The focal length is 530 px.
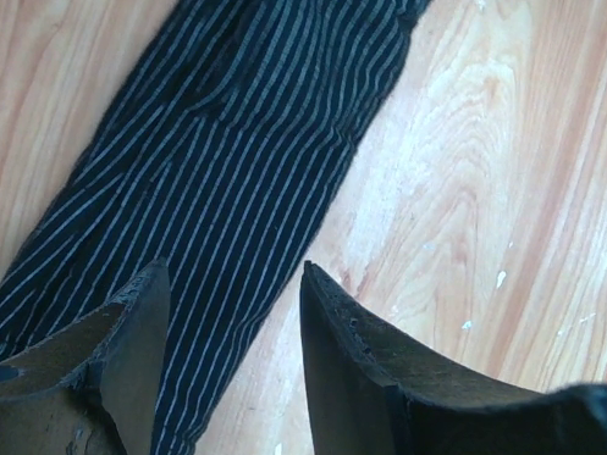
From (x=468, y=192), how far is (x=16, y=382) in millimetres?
211

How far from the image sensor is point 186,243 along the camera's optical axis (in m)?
0.205

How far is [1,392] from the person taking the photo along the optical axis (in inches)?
2.35

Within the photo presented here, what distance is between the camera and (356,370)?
0.082m

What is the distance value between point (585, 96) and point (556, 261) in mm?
77

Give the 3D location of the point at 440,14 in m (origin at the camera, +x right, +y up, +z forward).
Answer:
(0.058, 0.093, 0.234)

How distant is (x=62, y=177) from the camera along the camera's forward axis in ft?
0.643

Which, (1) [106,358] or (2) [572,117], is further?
(2) [572,117]

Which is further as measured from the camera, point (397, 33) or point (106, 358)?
point (397, 33)

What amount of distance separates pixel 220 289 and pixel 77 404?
0.488ft

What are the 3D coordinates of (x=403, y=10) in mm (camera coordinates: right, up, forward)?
(41, 91, 225)

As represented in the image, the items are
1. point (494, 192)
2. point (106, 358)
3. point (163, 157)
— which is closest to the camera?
point (106, 358)

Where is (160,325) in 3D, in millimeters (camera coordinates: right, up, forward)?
(-36, -24, 130)

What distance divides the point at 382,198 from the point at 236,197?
0.064 meters

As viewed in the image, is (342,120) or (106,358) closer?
(106,358)

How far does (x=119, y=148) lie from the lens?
0.648ft

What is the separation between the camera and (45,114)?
0.193m

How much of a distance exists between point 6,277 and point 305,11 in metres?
0.157

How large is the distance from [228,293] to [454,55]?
0.142 m

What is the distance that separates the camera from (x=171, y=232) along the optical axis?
203mm

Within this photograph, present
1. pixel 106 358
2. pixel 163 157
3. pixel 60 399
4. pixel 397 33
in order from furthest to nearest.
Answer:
pixel 397 33 > pixel 163 157 > pixel 106 358 > pixel 60 399

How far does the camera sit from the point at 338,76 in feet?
0.714

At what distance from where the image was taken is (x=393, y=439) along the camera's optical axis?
6.4cm
